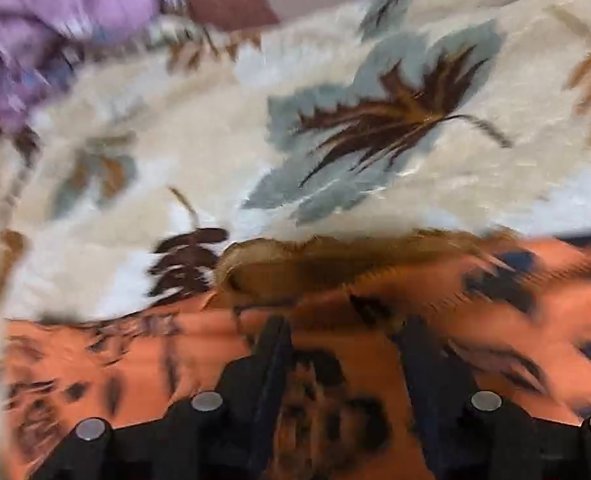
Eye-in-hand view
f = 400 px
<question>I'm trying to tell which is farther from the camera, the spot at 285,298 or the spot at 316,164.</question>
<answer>the spot at 316,164</answer>
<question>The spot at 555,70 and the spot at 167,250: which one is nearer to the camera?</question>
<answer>the spot at 555,70</answer>
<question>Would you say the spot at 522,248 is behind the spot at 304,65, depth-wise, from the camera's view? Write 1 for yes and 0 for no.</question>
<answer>0</answer>
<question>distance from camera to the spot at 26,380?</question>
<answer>21.6 centimetres</answer>
